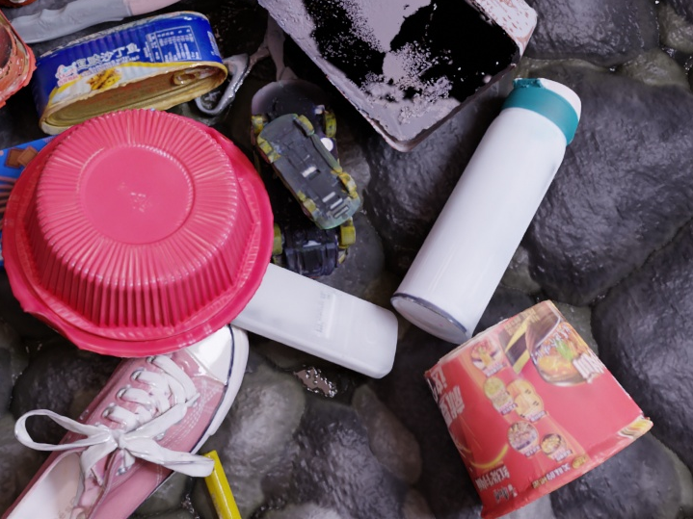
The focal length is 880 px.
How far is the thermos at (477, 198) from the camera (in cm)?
70.1
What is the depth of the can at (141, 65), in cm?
68.1
